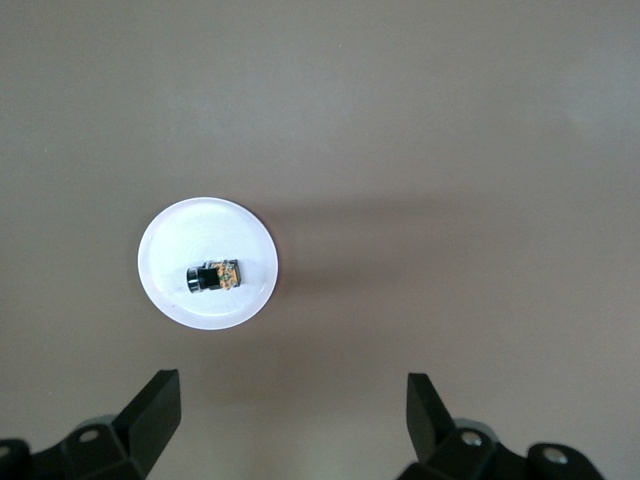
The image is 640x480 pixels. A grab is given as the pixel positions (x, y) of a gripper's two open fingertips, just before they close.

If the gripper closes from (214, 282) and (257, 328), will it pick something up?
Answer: No

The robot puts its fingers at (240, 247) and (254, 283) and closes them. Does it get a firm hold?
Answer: No

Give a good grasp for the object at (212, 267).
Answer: [[213, 252], [219, 291]]

